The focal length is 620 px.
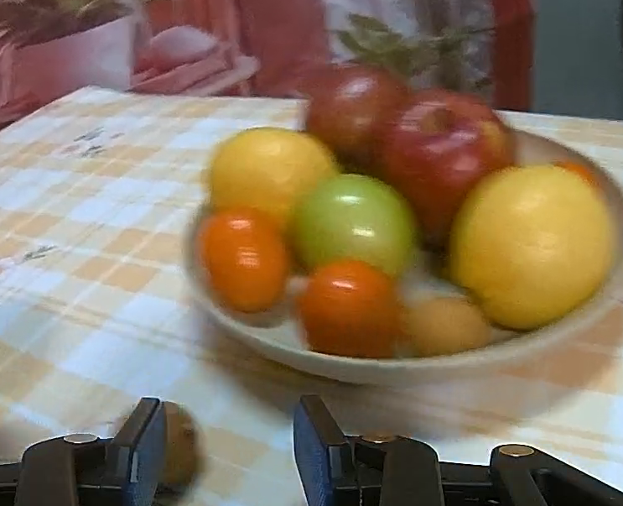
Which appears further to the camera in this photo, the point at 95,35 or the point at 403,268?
the point at 95,35

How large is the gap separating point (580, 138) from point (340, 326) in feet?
0.825

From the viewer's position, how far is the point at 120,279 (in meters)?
0.297

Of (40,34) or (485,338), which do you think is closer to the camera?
(485,338)

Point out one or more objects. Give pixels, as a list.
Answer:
- small brown fruit [181,458]

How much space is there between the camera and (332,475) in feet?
0.321

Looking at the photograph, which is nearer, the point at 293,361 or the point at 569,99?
the point at 293,361

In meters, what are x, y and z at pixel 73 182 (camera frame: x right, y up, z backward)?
(-0.164, 0.050, -0.411)

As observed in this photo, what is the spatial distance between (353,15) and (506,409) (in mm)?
713

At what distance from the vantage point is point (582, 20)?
132.9 centimetres

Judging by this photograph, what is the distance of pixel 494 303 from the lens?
0.659ft

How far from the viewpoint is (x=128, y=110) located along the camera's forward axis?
537mm

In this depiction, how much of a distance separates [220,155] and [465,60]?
2.440 ft

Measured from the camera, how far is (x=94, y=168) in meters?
0.426

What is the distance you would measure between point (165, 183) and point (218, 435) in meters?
0.218

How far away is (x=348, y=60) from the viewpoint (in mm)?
832

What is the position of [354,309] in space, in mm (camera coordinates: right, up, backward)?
(14, -18, -199)

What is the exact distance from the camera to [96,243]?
33.0 centimetres
